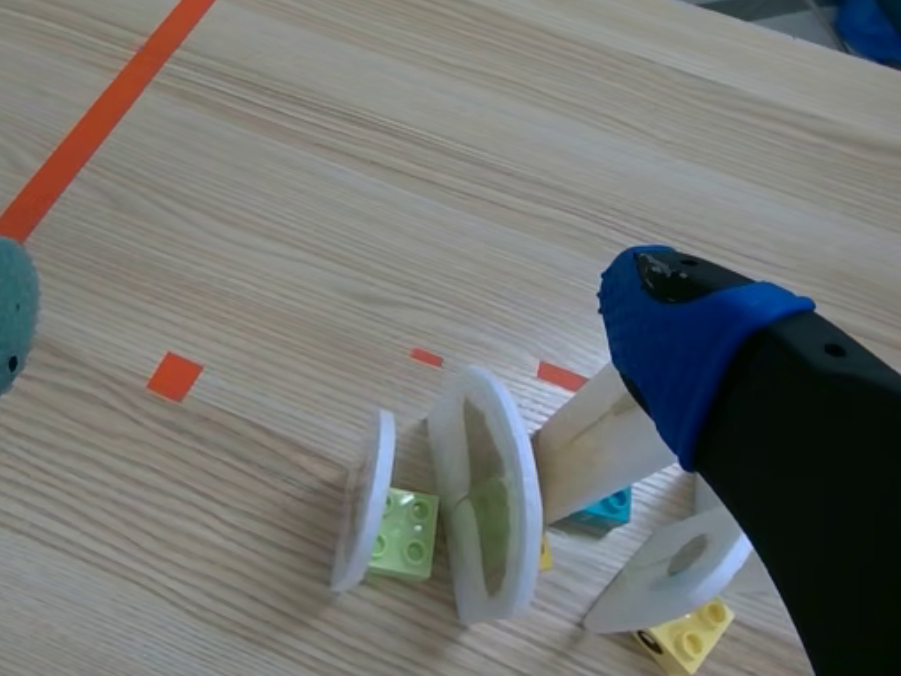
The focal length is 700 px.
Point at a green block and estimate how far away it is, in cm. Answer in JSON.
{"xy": [403, 543], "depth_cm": 28.7}
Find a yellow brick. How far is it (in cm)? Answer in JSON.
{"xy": [680, 644], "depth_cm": 27.2}
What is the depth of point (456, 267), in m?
0.370
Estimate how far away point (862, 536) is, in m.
0.070
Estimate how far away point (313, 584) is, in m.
0.286
